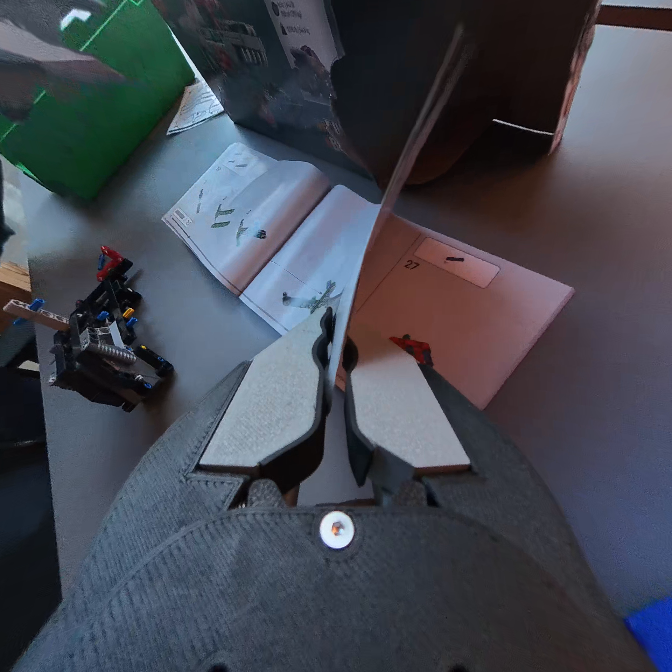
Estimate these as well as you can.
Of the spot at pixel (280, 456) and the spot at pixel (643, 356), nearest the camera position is the spot at pixel (280, 456).
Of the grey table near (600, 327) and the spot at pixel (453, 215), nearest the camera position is the grey table near (600, 327).
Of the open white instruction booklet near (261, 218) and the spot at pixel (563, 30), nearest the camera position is the spot at pixel (563, 30).
